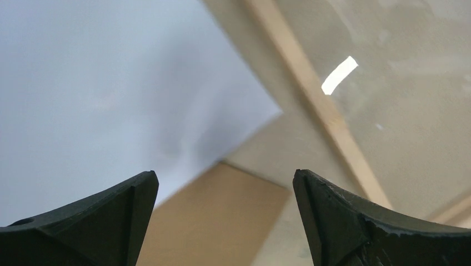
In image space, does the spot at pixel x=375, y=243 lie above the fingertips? No.
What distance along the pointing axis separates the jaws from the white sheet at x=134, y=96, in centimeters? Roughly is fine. 7 centimeters.
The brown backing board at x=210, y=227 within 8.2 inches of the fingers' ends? Yes.
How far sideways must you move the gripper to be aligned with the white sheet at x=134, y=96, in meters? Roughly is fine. Left by 0.08 meters.
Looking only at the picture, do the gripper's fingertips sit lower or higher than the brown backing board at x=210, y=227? Higher.
